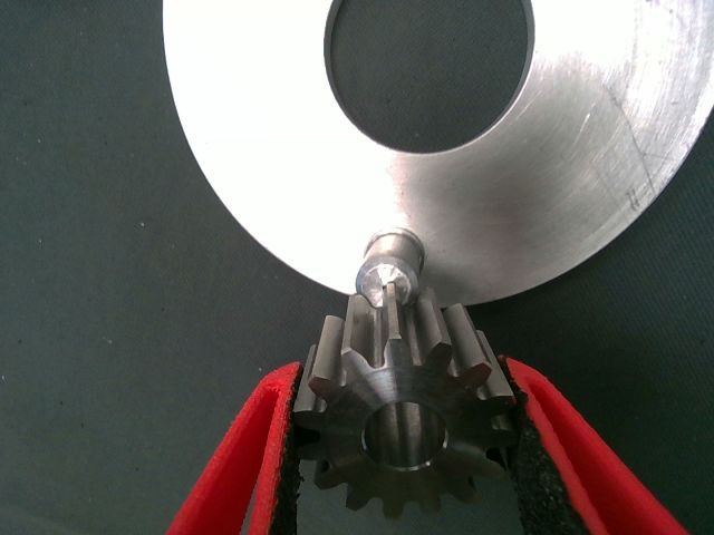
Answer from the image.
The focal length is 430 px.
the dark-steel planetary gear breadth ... 3.9 centimeters
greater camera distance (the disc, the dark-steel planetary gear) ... the disc
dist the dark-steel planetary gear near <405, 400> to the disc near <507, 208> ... 6.2 centimeters
